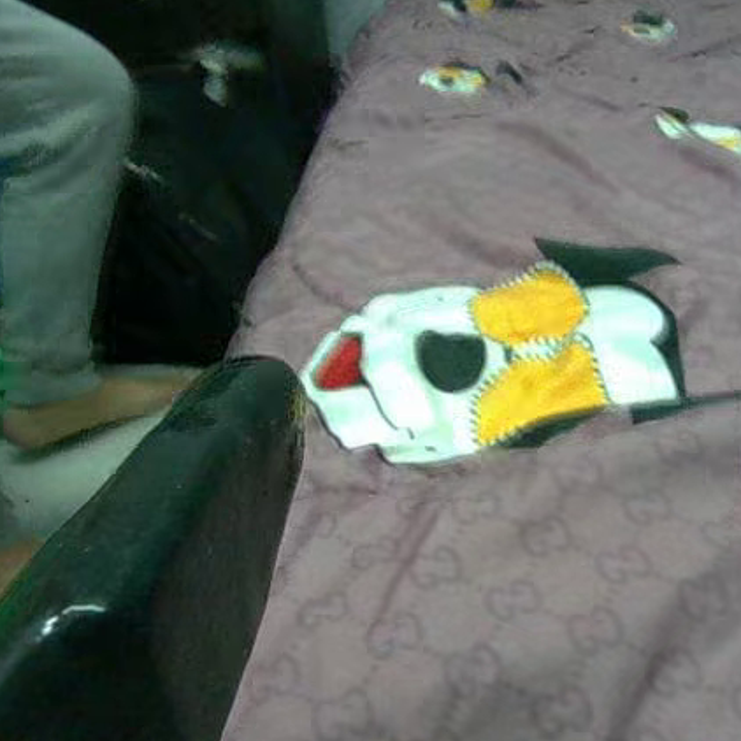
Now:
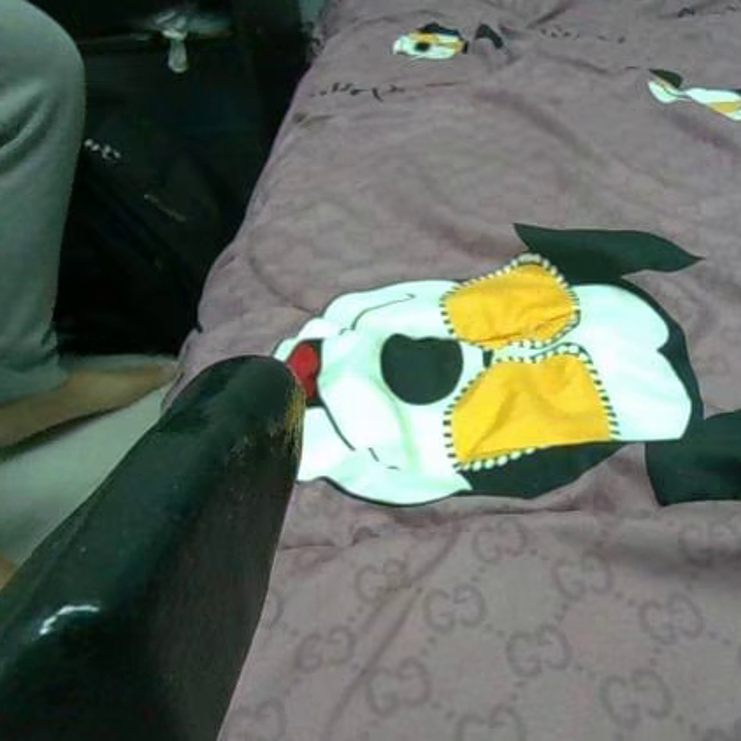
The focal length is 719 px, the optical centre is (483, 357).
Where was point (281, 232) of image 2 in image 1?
[322, 242]
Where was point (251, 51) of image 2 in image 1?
[284, 83]
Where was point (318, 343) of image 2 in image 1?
[359, 336]
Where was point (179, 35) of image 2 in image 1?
[218, 67]
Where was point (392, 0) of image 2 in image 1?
[418, 39]
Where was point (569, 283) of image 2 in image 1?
[581, 286]
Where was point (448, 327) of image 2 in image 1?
[473, 325]
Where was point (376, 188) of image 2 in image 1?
[407, 206]
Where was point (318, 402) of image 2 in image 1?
[364, 384]
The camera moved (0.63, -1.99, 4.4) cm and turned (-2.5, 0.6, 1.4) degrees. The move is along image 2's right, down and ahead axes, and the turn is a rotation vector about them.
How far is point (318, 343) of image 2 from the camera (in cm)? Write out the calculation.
In image 1: (359, 336)
Lens distortion: small
With the camera's turn undone = (359, 336) rotated by (2.5, -0.6, -1.4) degrees = (350, 308)
Parallax in y = 308 - 343 = -35 px
Pixels from centre = 308 - 357 = -49 px
Depth = (focal length * move down - pixels from centre * move ahead) / parallax = (719 * (-1.99) - (-49) * 4.4) / (-35) = (-1430.81 - (-215.6)) / (-35) = -1215.21 / (-35) = 34.7 cm
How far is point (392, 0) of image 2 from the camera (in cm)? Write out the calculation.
In image 1: (418, 39)
Lens distortion: small
With the camera's turn undone = (418, 39) rotated by (2.5, -0.6, -1.4) degrees = (401, 2)
Parallax in x = 401 - 392 = 9 px, too small to triangulate
Estimated depth ≈ 95.3 cm
